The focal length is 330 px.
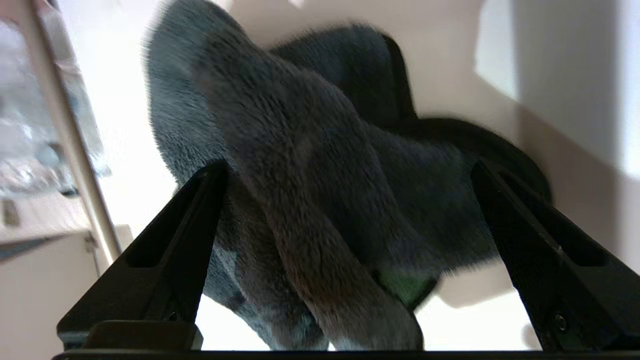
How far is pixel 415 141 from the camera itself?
11.7 centimetres

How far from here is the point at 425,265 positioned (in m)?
0.110

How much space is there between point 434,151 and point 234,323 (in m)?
0.162

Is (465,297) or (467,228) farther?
(465,297)

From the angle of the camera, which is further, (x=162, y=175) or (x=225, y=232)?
(x=162, y=175)

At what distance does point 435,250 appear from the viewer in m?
0.112

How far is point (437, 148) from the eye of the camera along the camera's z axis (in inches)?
4.58

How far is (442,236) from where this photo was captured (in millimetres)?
114

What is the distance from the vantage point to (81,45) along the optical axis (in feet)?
0.594

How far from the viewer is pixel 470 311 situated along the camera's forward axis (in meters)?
0.175

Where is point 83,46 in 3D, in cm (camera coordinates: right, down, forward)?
(-13.3, -7.8, 18.1)

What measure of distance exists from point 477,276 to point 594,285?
120 mm

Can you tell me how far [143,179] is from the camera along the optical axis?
0.191 m

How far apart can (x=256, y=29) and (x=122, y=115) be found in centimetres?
9.3

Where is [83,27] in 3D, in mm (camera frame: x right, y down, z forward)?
(-132, -87, 179)

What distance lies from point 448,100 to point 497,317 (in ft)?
0.388

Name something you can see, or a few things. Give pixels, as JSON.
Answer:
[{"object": "towel", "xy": [300, 165]}]
